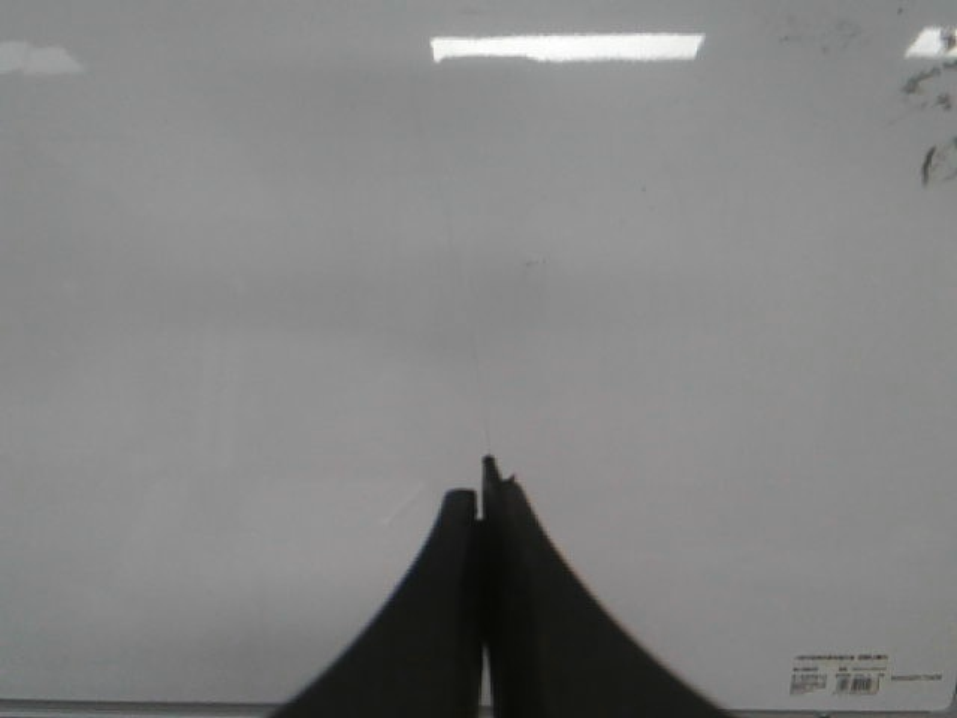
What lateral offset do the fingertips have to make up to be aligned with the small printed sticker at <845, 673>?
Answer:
Right: 0.186 metres
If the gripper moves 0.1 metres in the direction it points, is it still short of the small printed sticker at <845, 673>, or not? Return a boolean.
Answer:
True
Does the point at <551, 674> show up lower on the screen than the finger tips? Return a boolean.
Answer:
True
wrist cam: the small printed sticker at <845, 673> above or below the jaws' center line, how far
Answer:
Down: 0.222 metres
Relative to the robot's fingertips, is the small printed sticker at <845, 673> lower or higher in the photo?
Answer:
Lower
